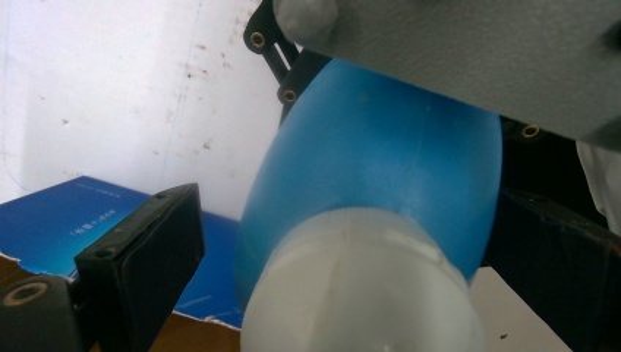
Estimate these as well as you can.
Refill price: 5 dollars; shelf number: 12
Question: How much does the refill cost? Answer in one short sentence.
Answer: The refill costs 5 dollars.

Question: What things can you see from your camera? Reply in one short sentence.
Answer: I can see a blue bottle-like object with a whitish cap, black gripper parts, a grey piece, and a printed blue sheet or panel on a pale surface.

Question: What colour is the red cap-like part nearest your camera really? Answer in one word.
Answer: White

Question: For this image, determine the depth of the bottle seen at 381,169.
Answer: Around 0.086 meters.

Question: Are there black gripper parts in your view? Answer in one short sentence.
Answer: Yes, black gripper parts are in view.

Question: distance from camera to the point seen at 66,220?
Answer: Around 0.274 meters.

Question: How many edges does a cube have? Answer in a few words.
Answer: Twelve edges

